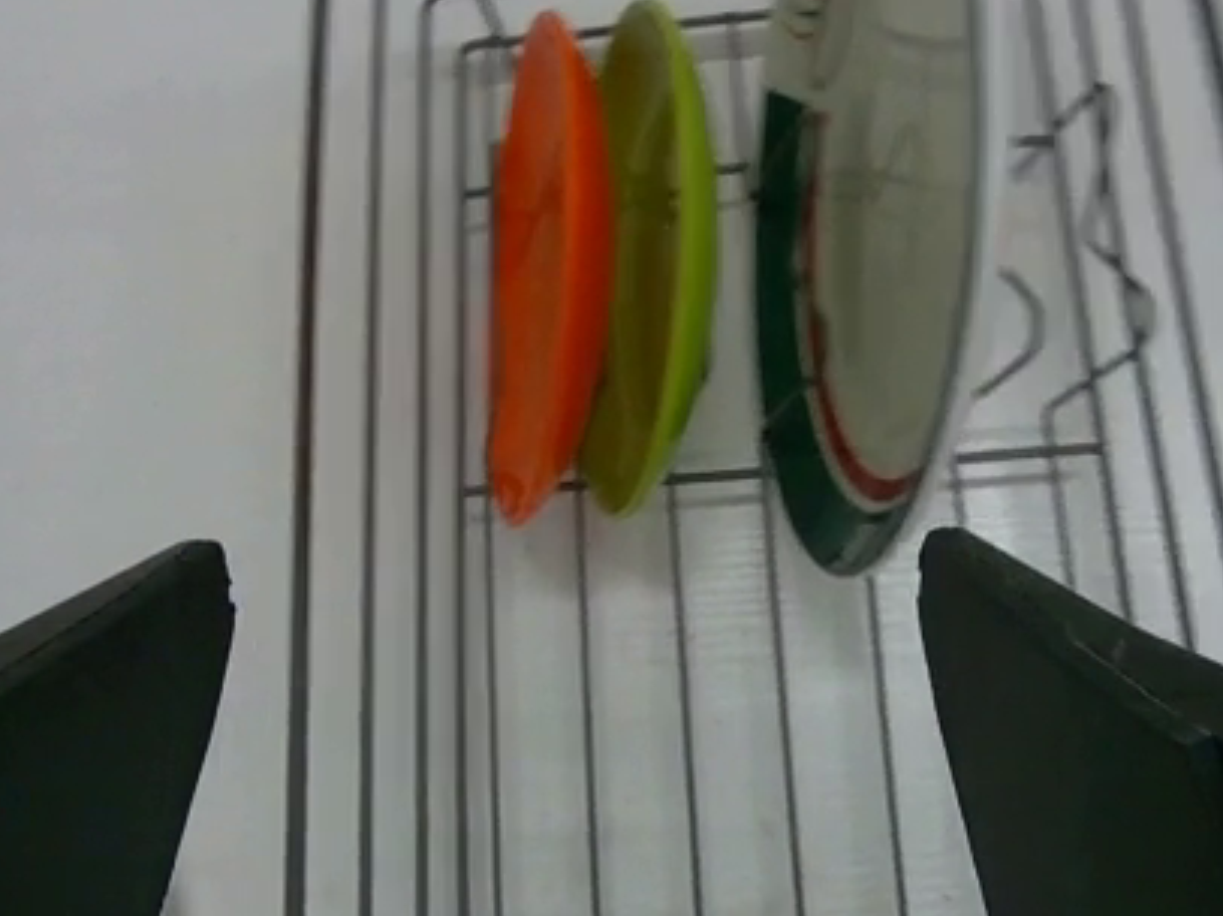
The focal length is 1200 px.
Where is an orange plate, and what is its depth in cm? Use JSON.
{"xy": [552, 179], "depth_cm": 31.5}
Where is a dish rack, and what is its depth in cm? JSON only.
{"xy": [625, 821], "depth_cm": 38.1}
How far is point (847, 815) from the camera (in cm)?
37.3
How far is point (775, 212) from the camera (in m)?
0.402
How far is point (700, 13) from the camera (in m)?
0.460
